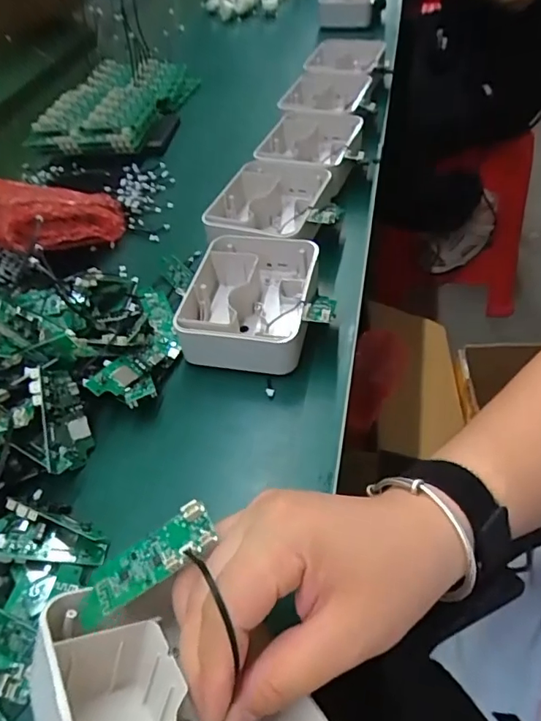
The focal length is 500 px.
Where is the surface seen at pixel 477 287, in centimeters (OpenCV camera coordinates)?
(54.4, -19.3, 131.4)

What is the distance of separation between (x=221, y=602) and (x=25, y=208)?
382mm

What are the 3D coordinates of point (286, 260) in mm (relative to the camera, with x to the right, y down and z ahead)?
(14, -92, 461)

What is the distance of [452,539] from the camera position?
233 millimetres

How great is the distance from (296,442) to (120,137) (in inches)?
18.39

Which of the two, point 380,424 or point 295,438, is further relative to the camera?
point 380,424

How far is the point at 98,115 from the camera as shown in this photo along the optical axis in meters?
0.649

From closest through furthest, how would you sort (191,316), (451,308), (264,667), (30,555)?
(264,667), (30,555), (191,316), (451,308)

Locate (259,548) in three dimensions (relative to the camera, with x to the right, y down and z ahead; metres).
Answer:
(-0.004, 0.076, 0.203)

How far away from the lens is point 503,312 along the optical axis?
4.505 feet

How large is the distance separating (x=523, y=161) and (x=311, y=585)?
1.190 metres

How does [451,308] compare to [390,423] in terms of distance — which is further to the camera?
[451,308]

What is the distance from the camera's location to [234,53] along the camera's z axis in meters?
1.028

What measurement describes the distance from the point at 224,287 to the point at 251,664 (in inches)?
12.86

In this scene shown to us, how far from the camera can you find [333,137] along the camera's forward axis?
2.036 ft

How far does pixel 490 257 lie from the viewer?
1.257 meters

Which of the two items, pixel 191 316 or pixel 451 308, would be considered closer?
pixel 191 316

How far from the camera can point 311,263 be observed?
1.460 ft

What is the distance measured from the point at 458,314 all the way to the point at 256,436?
1.139m

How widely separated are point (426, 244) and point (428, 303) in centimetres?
16.8

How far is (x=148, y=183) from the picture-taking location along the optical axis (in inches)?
23.47

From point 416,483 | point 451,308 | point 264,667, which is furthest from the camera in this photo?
point 451,308

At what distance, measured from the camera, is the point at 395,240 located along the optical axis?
4.088 feet
